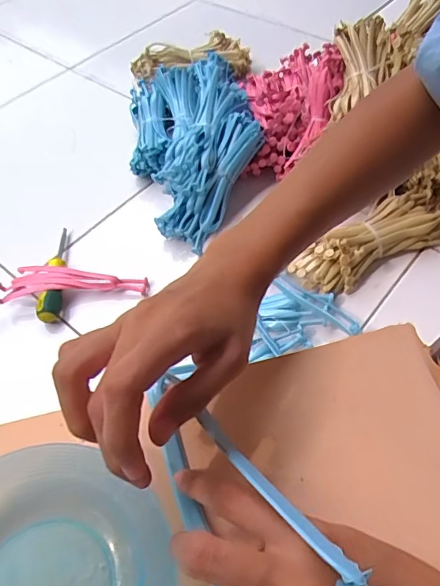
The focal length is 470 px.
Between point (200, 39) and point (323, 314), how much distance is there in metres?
0.91

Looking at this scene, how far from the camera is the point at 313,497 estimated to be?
254 millimetres

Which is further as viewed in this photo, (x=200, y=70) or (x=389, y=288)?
(x=200, y=70)

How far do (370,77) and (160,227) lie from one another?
0.34m

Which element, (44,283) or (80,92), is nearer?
(44,283)

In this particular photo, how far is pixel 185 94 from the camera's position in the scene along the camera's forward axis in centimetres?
74.3

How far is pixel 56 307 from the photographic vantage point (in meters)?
0.62

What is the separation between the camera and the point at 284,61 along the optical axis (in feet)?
2.49

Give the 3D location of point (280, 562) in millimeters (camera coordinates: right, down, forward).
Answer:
(24, 109, 194)

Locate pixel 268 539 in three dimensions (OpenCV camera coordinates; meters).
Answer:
(0.021, 0.105, 0.205)

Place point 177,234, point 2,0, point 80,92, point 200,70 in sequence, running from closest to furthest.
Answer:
point 177,234 < point 200,70 < point 80,92 < point 2,0

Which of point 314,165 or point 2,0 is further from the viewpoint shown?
point 2,0

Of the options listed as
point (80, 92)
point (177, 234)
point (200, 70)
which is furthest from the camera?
point (80, 92)

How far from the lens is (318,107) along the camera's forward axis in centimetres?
64.2

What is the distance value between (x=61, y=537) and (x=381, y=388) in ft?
0.63

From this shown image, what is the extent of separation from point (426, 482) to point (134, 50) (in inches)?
39.49

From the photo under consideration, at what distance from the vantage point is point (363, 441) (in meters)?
0.27

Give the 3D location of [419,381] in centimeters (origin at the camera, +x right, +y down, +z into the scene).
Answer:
(11.8, 5.2, 27.9)

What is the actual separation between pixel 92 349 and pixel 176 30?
3.579 ft

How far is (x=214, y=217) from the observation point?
65.3 centimetres

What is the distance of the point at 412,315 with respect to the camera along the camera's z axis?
1.953 feet

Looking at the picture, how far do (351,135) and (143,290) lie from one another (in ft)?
1.27

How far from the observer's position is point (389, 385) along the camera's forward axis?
0.920 ft
